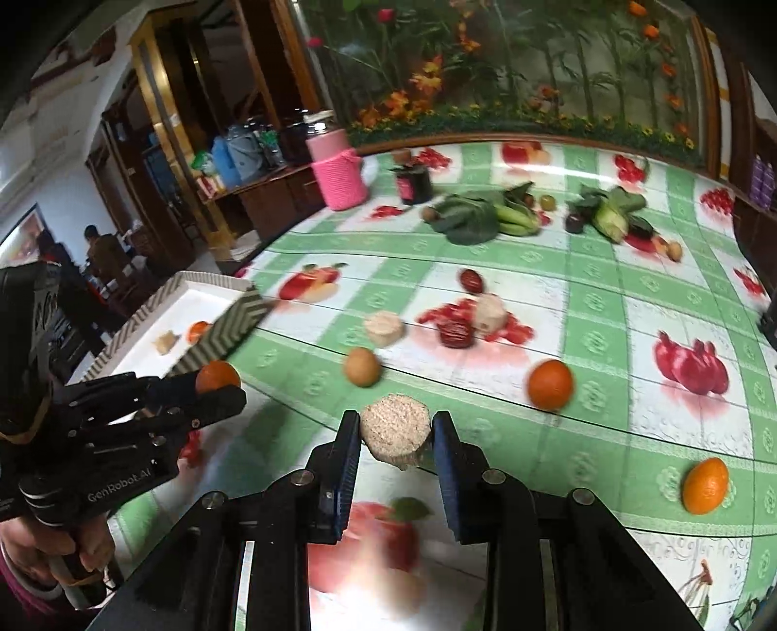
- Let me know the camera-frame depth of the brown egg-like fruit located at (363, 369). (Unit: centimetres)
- 20.2 centimetres
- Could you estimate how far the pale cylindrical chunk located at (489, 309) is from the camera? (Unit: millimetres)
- 211 millimetres
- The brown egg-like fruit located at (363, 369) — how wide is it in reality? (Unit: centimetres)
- 2.7 centimetres
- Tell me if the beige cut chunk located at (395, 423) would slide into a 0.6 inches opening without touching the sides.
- No
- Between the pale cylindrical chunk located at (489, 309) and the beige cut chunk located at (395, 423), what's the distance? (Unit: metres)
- 0.133 metres
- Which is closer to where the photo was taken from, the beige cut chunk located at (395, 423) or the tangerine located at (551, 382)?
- The beige cut chunk
